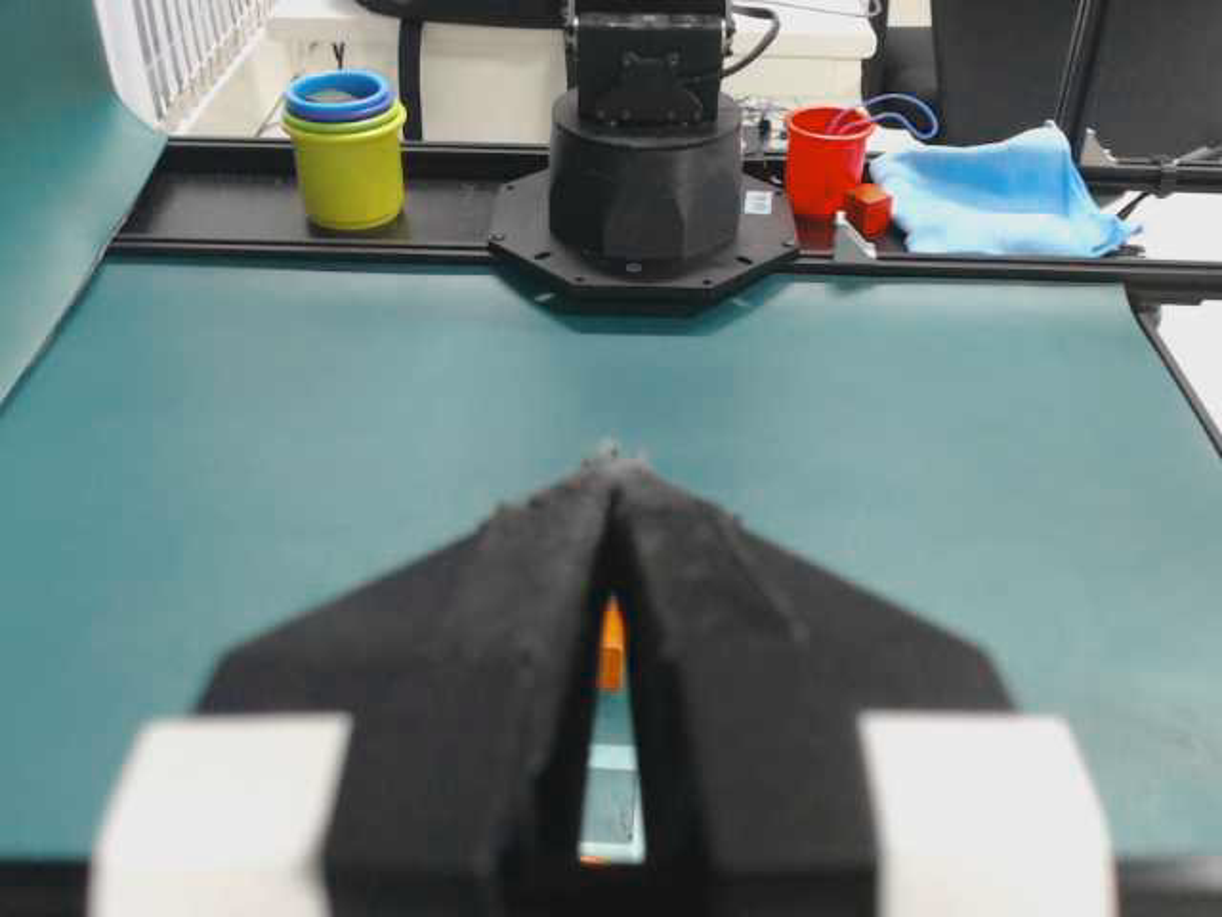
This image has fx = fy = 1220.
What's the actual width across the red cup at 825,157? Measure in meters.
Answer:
0.056
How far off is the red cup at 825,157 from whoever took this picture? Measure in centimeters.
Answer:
87.4
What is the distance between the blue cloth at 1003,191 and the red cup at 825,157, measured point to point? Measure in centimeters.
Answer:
14.7
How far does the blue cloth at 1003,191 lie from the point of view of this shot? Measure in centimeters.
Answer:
91.1
